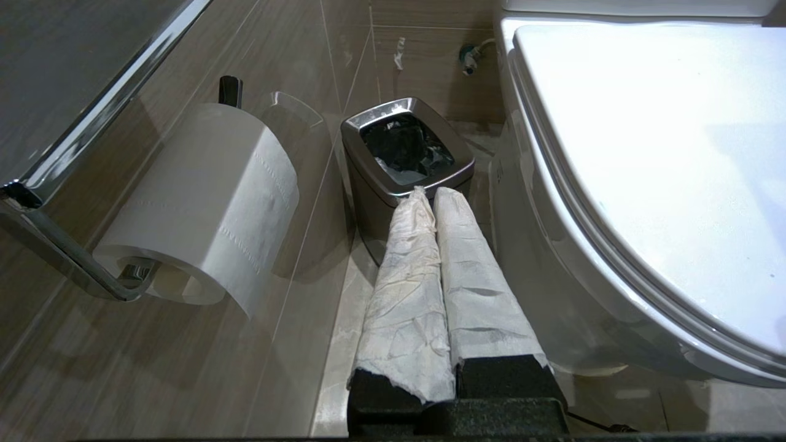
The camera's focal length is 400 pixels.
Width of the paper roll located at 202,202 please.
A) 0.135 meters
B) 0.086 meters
B
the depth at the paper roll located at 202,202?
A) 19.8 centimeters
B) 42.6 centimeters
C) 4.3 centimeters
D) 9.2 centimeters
A
